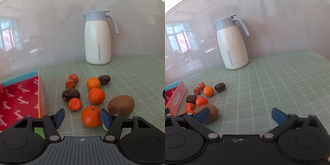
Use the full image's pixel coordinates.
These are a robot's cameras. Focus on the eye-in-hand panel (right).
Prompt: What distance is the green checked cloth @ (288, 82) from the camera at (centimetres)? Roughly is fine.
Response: I'd estimate 29 centimetres.

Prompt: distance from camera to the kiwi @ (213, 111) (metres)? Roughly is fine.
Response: The camera is 0.21 metres from the kiwi @ (213, 111).

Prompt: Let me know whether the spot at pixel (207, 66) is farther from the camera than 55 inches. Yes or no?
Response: no

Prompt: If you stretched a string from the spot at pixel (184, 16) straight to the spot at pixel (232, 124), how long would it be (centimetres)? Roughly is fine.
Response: Roughly 68 centimetres in a straight line.

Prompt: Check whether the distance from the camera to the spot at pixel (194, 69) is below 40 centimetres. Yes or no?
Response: no

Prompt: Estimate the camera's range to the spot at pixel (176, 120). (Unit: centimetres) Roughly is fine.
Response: Roughly 7 centimetres from the viewpoint.

